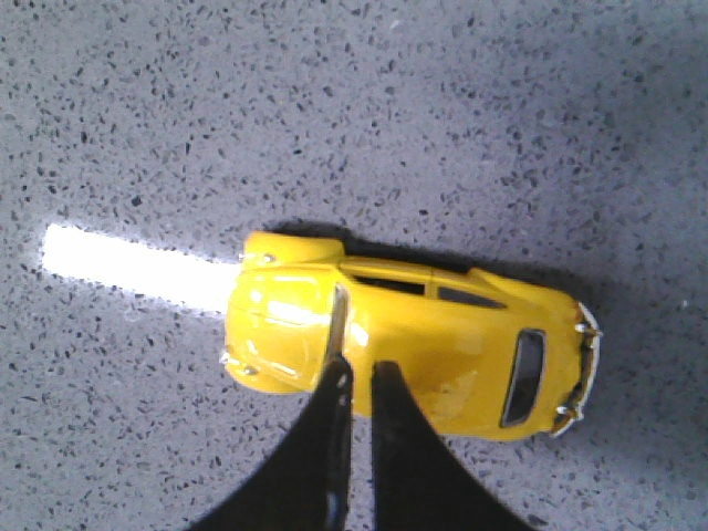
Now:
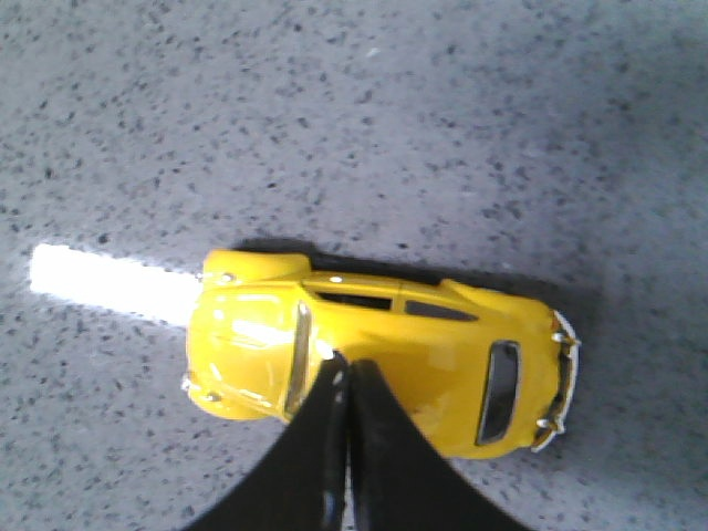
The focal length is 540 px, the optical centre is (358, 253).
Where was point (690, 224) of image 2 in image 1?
[700, 193]
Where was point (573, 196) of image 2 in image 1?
[588, 166]
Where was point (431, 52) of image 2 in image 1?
[452, 24]
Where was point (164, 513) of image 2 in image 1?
[193, 463]
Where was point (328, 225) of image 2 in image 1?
[351, 190]
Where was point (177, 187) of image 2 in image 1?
[207, 152]
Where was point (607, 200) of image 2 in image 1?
[622, 170]
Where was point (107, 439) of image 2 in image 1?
[139, 392]
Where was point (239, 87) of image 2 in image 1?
[266, 57]
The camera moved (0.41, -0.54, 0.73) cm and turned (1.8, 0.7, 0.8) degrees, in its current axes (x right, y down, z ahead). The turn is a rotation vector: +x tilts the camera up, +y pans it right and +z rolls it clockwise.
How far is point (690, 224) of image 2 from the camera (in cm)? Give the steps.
In image 1: (700, 193)
Lens distortion: small
Corrected for the turn = (700, 193) rotated by (-1.8, -0.7, -0.8) degrees = (689, 206)
Shift in y = 206 - 224 = -18 px
Pixels from centre = 206 - 253 = -47 px
Depth = (focal length · move down - pixels from centre · move ahead) / shift = (540 · (-0.54) - (-47) · 0.73) / (-18) = (-291.6 - (-34.31)) / (-18) = -257.29 / (-18) = 14.3 cm
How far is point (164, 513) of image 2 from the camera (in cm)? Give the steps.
In image 1: (193, 463)
Lens distortion: small
Corrected for the turn = (193, 463) rotated by (-1.8, -0.7, -0.8) degrees = (187, 486)
Shift in y = 486 - 513 = -27 px
Pixels from centre = 486 - 253 = 233 px
Depth = (focal length · move down - pixels from centre · move ahead) / shift = (540 · (-0.54) - 233 · 0.73) / (-27) = (-291.6 - 170.09) / (-27) = -461.69 / (-27) = 17.1 cm
